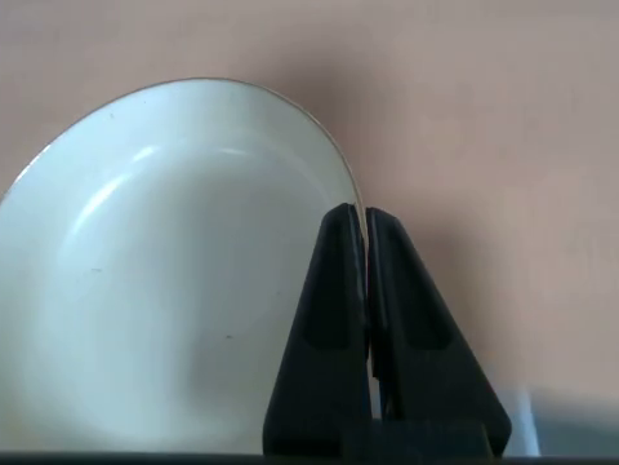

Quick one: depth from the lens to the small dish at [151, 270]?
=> 161mm
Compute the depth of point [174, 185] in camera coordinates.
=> 165mm
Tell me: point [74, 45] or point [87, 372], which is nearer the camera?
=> point [87, 372]
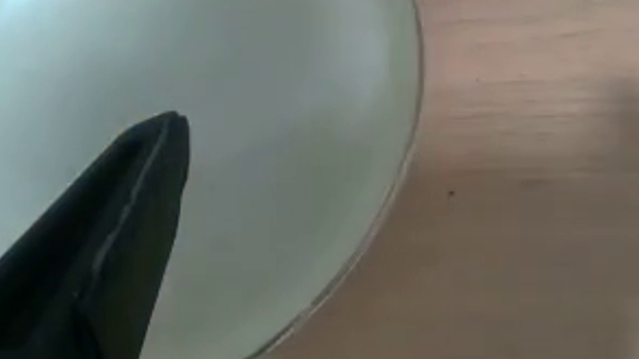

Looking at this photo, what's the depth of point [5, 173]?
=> 189mm
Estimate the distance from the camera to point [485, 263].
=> 152mm
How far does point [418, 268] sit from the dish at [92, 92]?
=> 98mm
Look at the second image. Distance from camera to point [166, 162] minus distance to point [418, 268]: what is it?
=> -41mm
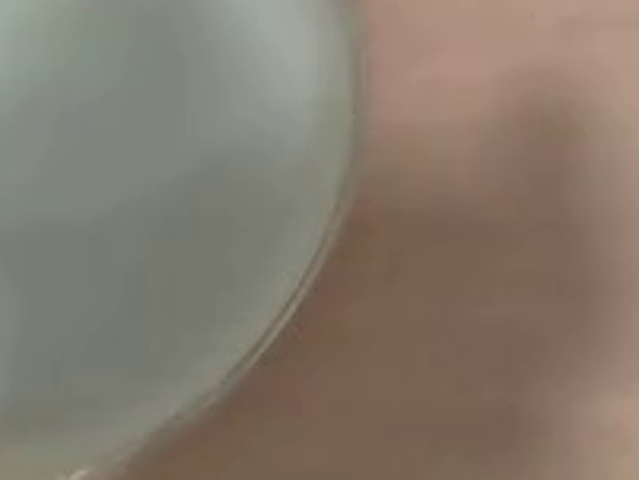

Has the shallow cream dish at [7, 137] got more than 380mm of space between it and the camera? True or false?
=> false
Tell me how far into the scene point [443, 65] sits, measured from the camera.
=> 208mm
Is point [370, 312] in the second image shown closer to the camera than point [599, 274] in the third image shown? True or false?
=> true
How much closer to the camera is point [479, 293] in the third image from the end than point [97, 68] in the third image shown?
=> 72mm
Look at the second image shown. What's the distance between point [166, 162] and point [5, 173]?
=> 92mm
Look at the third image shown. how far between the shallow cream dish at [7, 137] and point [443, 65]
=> 92mm
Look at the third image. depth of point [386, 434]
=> 183mm
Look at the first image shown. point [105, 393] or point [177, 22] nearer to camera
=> point [105, 393]
